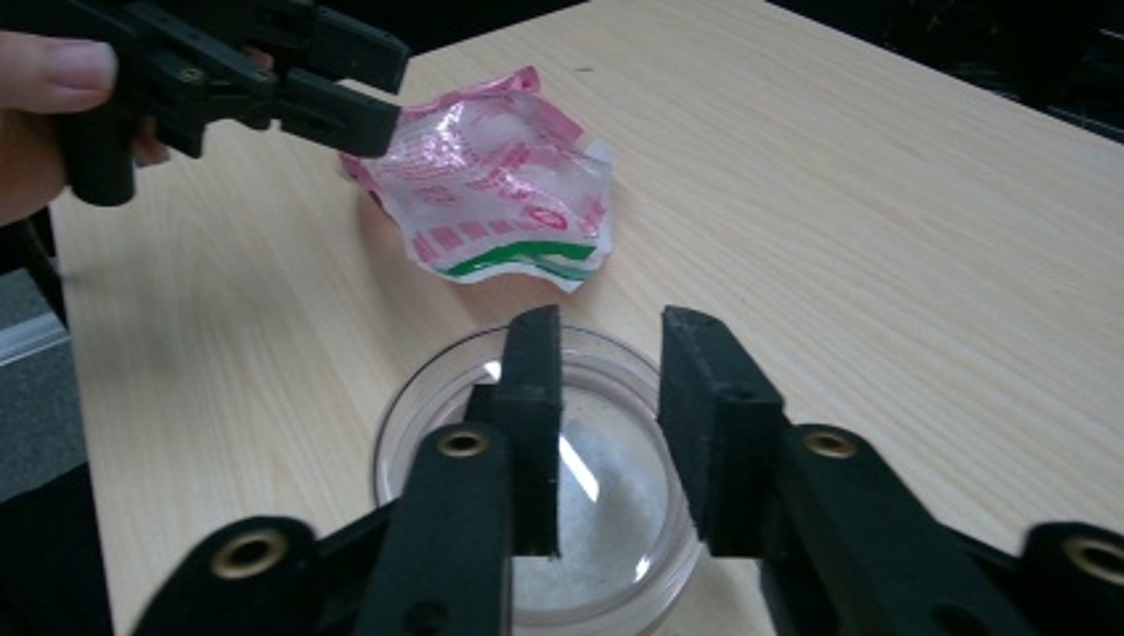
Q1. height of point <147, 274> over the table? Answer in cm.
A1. 0.0 cm

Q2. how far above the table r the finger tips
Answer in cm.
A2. 13.4 cm

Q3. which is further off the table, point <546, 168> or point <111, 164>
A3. point <111, 164>

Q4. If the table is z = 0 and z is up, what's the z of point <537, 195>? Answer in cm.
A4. 3.2 cm

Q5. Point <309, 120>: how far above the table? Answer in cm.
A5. 11.6 cm

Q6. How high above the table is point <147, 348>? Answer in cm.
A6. 0.0 cm

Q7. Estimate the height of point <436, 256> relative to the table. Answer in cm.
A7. 5.1 cm

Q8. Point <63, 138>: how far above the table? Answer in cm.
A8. 10.1 cm

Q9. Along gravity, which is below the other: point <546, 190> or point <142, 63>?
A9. point <546, 190>

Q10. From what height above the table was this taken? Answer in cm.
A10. 22.4 cm

